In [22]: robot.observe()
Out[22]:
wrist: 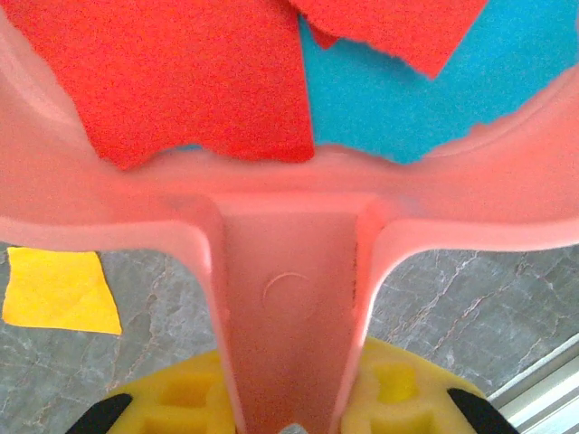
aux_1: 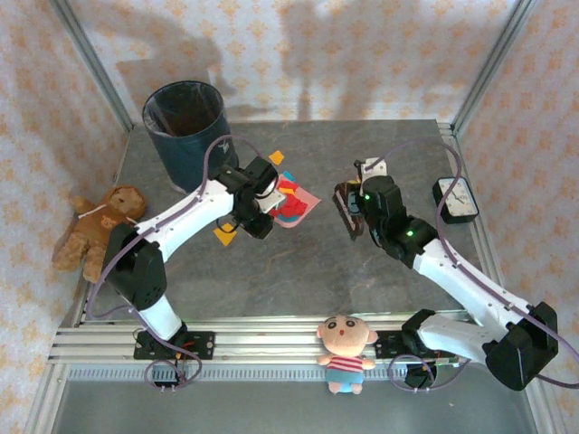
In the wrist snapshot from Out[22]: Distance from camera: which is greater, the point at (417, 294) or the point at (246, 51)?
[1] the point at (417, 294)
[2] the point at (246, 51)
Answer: [1]
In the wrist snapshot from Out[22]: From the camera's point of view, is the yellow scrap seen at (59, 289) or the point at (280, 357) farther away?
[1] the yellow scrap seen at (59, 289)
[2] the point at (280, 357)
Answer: [1]
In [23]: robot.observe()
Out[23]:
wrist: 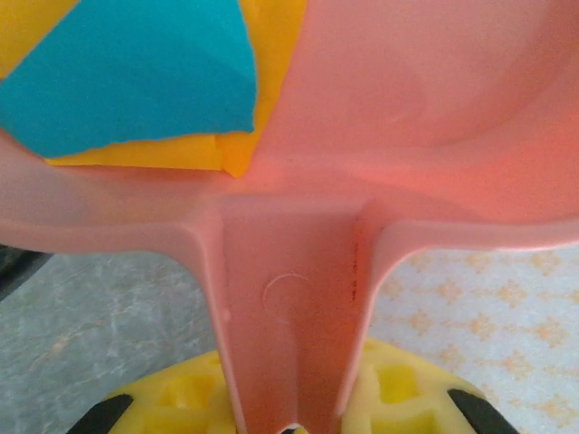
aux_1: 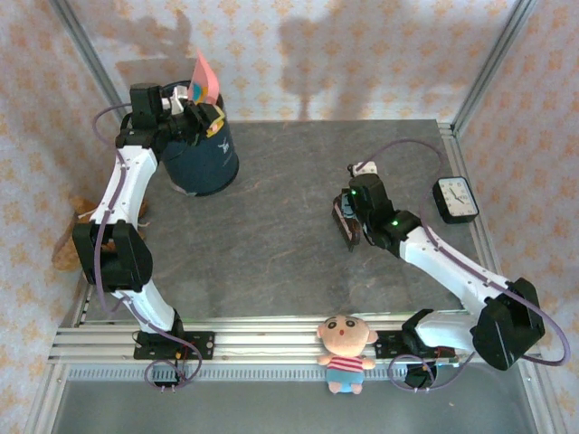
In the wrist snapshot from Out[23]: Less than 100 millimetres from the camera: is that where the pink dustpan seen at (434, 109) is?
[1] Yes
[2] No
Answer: [1]
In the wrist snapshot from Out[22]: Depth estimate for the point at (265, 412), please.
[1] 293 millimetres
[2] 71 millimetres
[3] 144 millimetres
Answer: [2]
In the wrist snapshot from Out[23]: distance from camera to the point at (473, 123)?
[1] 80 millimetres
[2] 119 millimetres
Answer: [1]
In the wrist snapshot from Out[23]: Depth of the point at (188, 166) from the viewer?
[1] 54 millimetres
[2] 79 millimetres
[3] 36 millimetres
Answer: [2]
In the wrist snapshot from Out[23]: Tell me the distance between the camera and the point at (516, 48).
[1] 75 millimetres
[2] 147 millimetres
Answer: [1]
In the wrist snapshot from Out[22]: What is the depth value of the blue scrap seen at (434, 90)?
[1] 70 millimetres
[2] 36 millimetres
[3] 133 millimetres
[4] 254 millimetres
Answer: [1]
